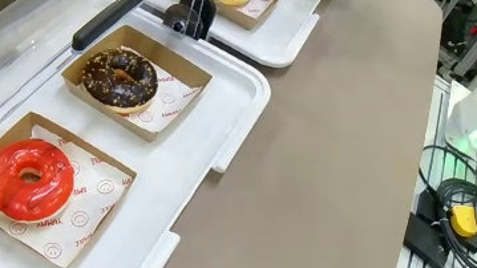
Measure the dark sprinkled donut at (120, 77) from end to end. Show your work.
Actual size ~ 9.0 cm
Edges: (91, 58), (152, 99)
Apparent size = sqrt((152 - 91)**2 + (99 - 58)**2) = 73 px
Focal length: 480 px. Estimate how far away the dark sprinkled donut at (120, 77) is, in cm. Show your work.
Depth = focal length * actual size / apparent size = 480 * 9.0 / 73 = 59.2 cm
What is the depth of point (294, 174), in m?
0.595
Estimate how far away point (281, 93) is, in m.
0.669
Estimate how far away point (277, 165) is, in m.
0.595
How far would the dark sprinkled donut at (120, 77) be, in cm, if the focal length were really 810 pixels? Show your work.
Depth = focal length * actual size / apparent size = 810 * 9.0 / 73 = 99.9 cm
